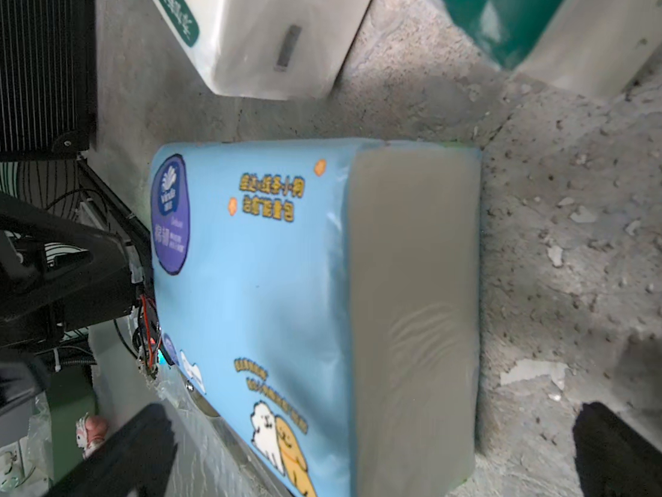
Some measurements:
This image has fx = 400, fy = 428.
> Estimate how far the pack at column 308, row 313 sits to the left or right of the gripper tips.
I'd say 0.6 inches left.
> How far should the fingers shift up or down, in the wrist frame, to be in line with the pack at column 308, row 313?
0.7 inches up in the tool frame.
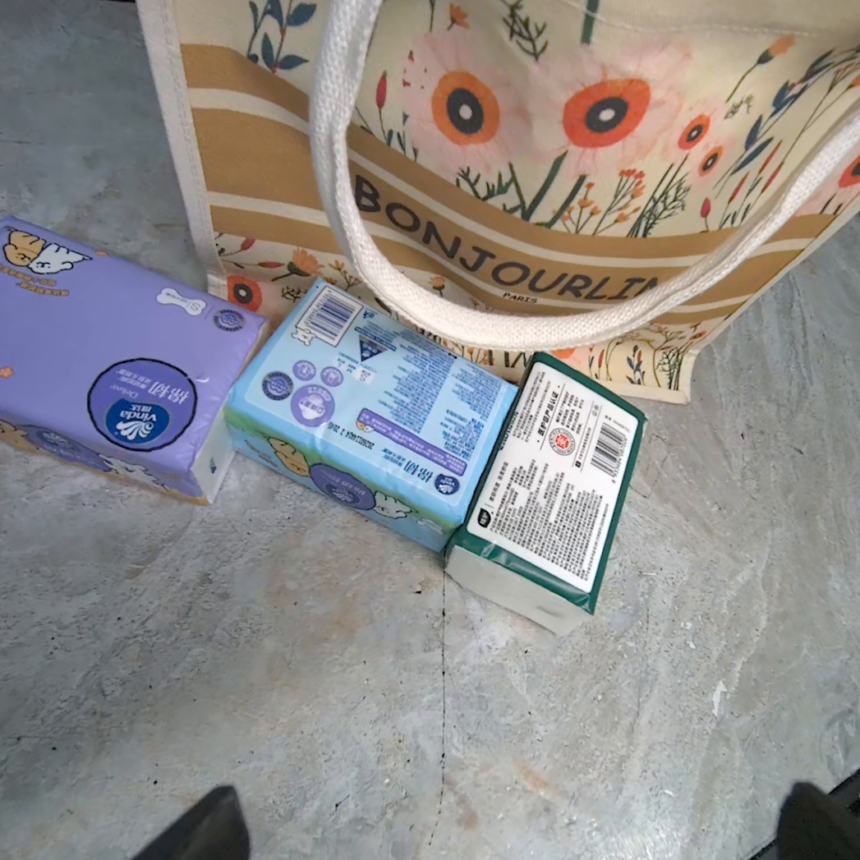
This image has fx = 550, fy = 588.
> Estimate how far the cream flower-print canvas bag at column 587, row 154 sits to the left or right of the gripper tips.
I'd say 1.2 inches right.
> How far should the fingers shift up or down, in the wrist frame, to be in line with the cream flower-print canvas bag?
3.9 inches up in the tool frame.
